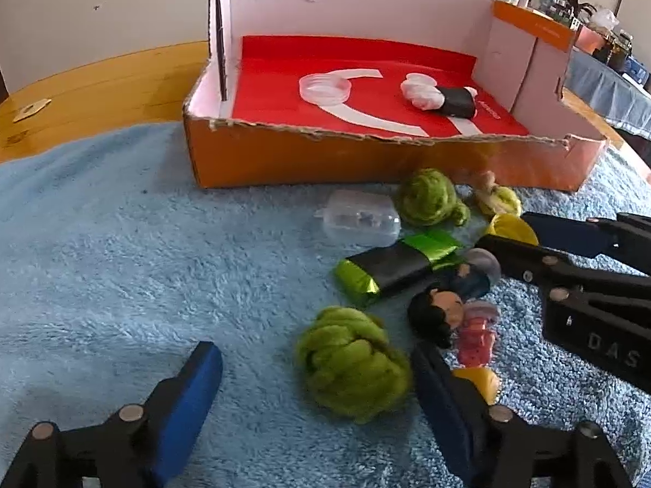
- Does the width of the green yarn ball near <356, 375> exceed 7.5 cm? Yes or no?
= No.
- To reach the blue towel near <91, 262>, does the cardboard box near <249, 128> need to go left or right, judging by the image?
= left
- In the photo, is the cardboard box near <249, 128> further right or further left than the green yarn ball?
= left
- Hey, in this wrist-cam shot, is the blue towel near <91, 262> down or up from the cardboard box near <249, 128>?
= down
